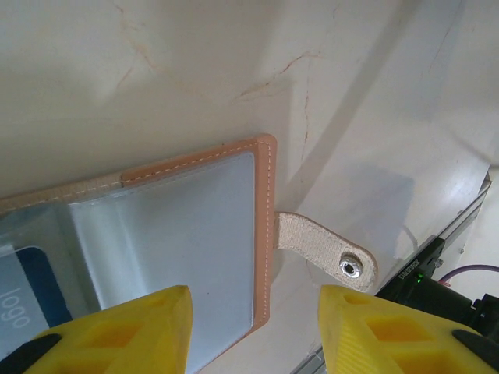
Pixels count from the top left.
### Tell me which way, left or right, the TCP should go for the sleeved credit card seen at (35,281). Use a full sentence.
Compared with the jaws, the sleeved credit card seen at (35,281) is off to the left.

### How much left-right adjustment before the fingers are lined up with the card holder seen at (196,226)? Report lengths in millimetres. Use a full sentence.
Measured sideways from the fingers, the position of the card holder seen at (196,226) is 20 millimetres left.

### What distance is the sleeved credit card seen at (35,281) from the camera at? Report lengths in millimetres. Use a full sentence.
The depth of the sleeved credit card seen at (35,281) is 74 millimetres.

